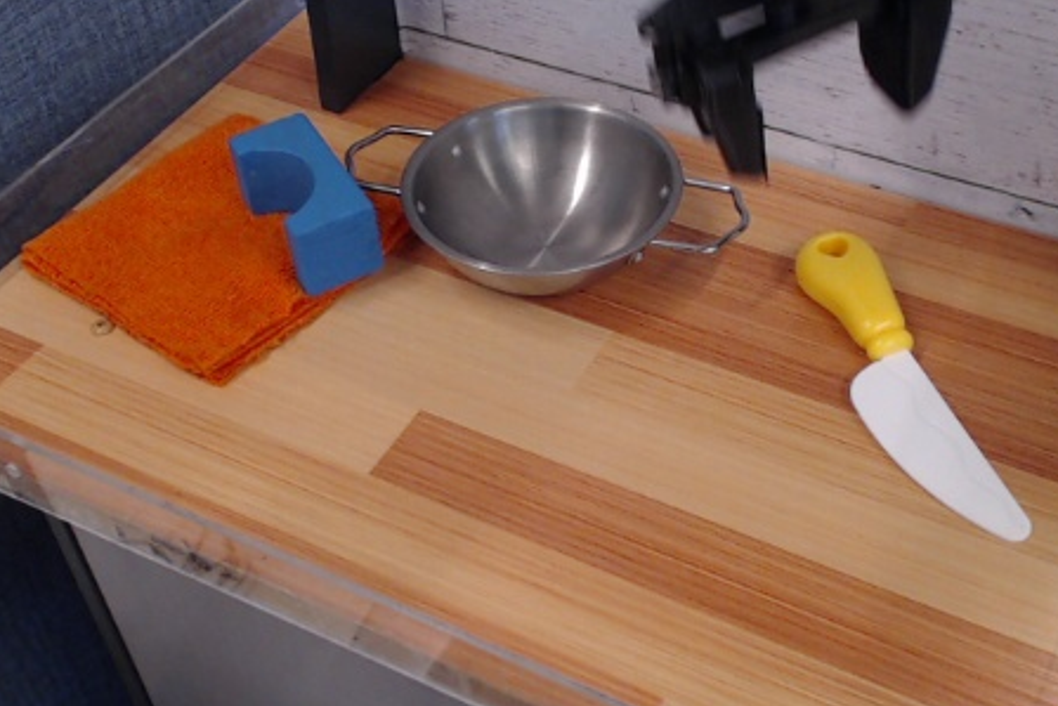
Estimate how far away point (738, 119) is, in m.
0.421
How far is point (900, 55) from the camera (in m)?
0.441
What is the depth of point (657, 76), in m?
0.417
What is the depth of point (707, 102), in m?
0.417
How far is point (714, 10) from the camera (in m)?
0.400
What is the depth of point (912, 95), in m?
0.448
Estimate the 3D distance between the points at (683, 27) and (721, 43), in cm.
1.6
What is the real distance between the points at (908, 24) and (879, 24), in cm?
2.0
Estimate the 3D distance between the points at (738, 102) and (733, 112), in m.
0.003
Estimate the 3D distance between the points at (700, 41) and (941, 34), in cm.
7.7
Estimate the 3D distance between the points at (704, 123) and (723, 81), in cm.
4.3
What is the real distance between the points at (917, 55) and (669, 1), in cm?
8.2
